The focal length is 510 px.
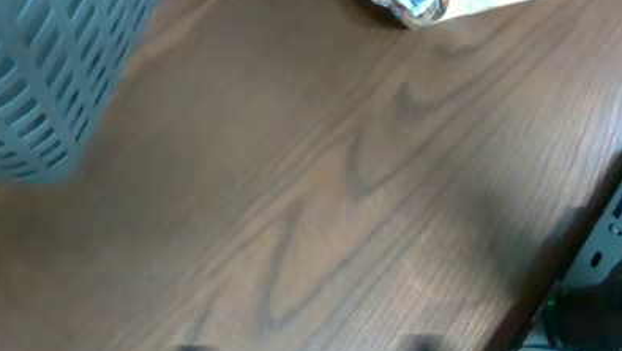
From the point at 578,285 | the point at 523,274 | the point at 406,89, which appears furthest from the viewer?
the point at 406,89

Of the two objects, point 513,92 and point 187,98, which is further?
point 513,92

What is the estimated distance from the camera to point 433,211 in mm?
456

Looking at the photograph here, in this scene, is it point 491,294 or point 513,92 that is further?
point 513,92

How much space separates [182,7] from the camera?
48.2cm

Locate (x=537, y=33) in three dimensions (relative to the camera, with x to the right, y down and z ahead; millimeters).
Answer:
(232, -145, 548)

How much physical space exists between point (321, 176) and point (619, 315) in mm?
235

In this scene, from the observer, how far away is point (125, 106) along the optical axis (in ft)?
1.43

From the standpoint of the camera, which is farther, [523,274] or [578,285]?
[523,274]

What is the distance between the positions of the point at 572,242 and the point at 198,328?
33.4 cm

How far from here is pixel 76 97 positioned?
1.089 feet

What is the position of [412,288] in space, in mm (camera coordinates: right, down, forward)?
(83, 93, 428)

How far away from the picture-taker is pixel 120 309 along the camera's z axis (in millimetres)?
378

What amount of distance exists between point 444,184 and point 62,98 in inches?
12.60

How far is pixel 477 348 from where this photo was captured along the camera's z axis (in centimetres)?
42.0

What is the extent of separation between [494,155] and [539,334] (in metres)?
0.16

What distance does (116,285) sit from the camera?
0.38 metres

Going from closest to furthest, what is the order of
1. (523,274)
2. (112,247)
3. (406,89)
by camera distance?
(112,247) → (523,274) → (406,89)

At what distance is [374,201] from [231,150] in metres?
0.13

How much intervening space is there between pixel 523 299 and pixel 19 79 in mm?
409

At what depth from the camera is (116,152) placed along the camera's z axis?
0.42 meters

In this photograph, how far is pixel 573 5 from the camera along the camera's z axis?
0.57 meters

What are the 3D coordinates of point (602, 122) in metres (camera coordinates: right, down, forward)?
(0.284, -0.052, 0.524)
